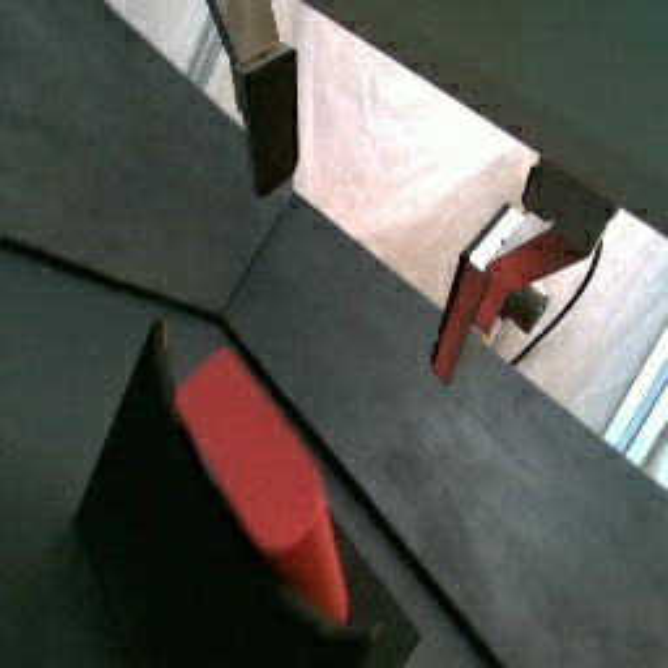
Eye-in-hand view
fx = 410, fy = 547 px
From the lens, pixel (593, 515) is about 0.335 metres away.
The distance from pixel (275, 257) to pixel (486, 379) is 0.278 metres.
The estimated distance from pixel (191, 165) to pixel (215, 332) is 0.142 metres.
